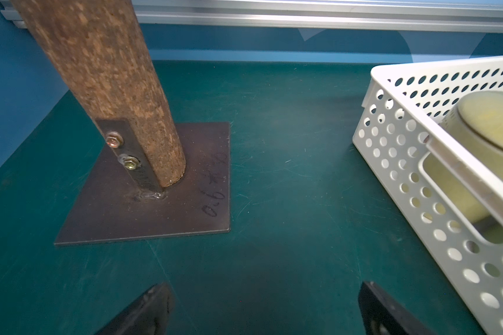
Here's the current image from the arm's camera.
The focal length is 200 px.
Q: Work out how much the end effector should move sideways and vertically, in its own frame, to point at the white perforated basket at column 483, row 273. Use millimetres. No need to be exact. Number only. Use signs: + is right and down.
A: 139, 22
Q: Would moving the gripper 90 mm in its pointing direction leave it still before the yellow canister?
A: nope
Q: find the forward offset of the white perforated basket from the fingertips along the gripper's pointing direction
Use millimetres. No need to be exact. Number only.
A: 23
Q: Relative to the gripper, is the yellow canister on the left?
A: nope
